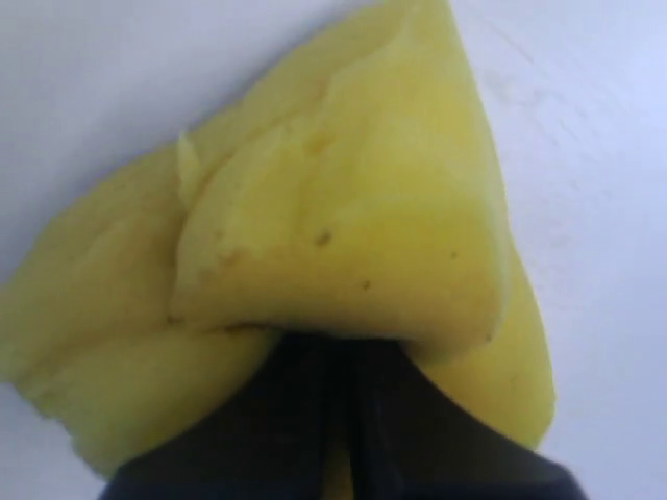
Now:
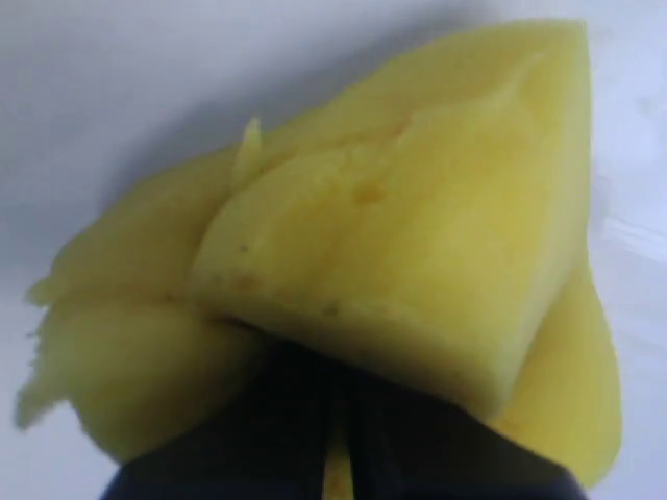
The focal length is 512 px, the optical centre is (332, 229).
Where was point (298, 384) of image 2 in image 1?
on the gripper
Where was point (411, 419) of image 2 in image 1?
on the gripper
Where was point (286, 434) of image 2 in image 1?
on the gripper
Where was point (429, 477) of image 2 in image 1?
on the gripper
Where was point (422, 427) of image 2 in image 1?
on the gripper
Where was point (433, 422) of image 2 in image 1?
on the gripper
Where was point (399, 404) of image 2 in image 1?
on the gripper
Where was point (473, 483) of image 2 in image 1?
on the gripper
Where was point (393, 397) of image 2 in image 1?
on the gripper
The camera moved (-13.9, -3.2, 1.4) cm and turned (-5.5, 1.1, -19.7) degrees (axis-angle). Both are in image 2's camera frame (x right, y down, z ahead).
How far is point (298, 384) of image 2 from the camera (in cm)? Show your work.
Same point in image 1: it moves with the camera, so can't triangulate
Depth by eye ≈ 8.1 cm
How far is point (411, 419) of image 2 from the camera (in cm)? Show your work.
Same point in image 1: it moves with the camera, so can't triangulate
Depth by eye ≈ 7.1 cm
